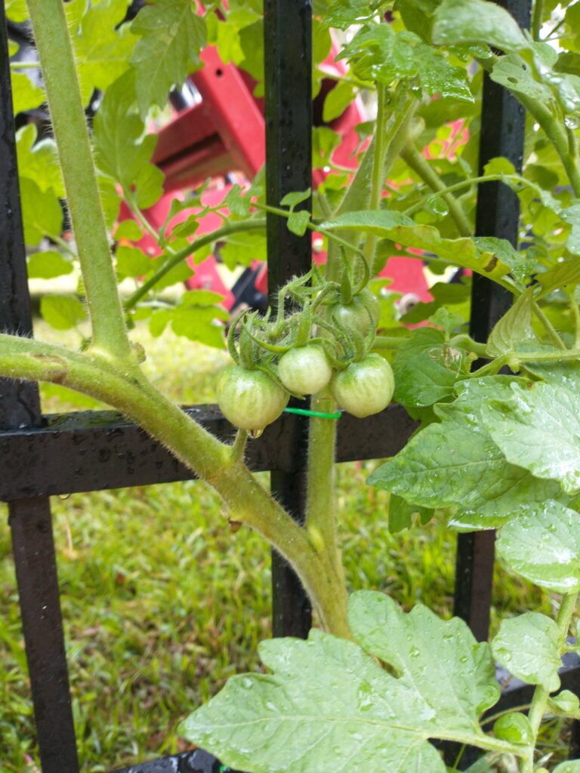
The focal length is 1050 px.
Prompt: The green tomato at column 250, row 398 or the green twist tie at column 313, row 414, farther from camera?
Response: The green twist tie is the more distant one.

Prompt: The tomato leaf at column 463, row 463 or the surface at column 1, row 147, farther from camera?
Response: The surface at column 1, row 147 is the more distant one.

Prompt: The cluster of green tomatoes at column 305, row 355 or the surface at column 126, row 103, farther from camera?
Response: The surface at column 126, row 103 is the more distant one.

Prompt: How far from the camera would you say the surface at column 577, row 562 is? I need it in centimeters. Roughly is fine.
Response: 40 centimeters from the camera.

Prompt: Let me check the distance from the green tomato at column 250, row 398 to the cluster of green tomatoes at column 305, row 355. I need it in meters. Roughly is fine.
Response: Roughly 0.03 meters in a straight line.

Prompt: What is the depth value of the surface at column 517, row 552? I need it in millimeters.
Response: Roughly 403 millimeters from the viewpoint.

